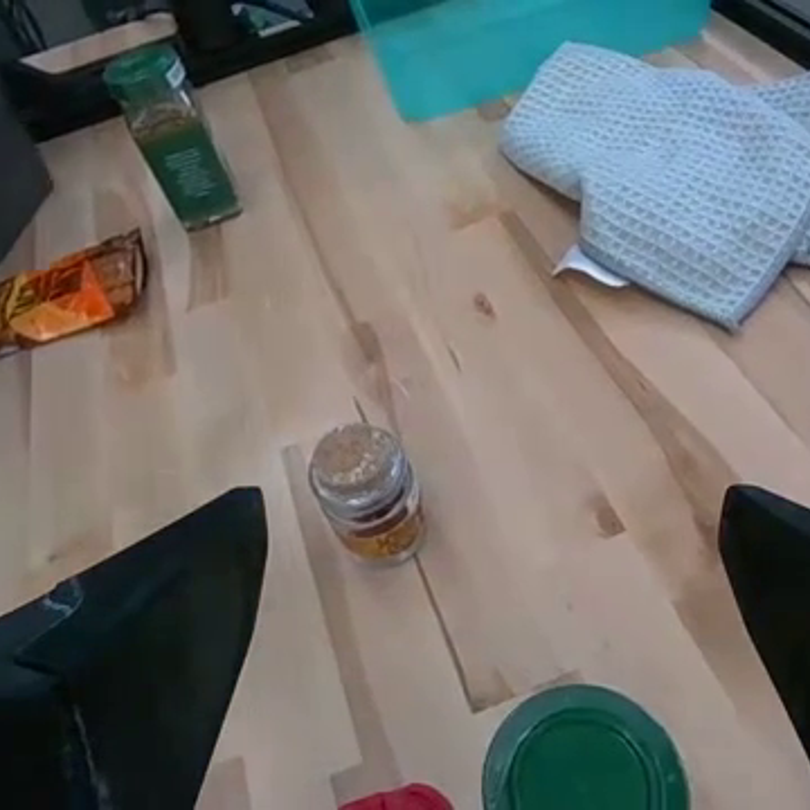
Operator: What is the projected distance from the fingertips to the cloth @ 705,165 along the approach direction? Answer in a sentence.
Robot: The fingertips would draw level with the cloth @ 705,165 after a forward move of 33.1 cm.
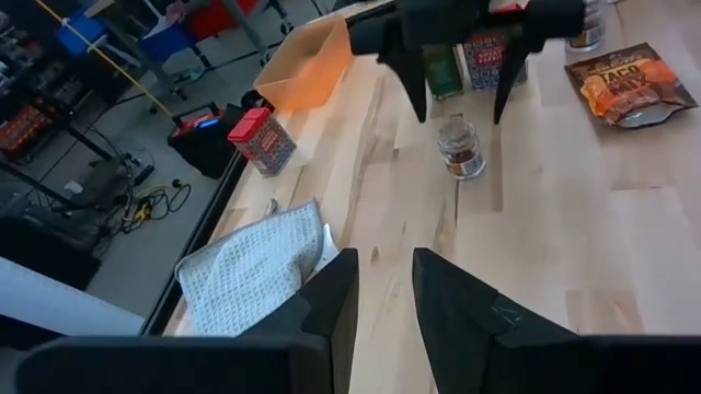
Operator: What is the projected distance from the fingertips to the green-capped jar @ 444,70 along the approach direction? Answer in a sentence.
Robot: The fingertips would draw level with the green-capped jar @ 444,70 after a forward move of 38.1 cm.
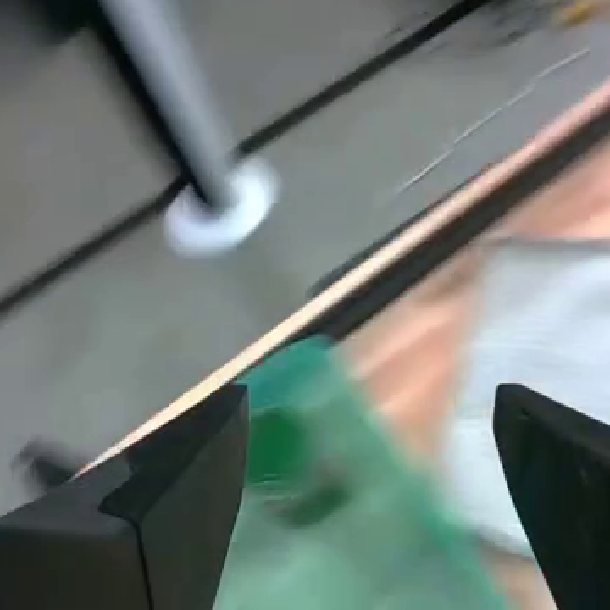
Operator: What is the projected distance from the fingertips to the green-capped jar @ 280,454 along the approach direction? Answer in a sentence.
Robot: The fingertips would draw level with the green-capped jar @ 280,454 after a forward move of 12.6 cm.
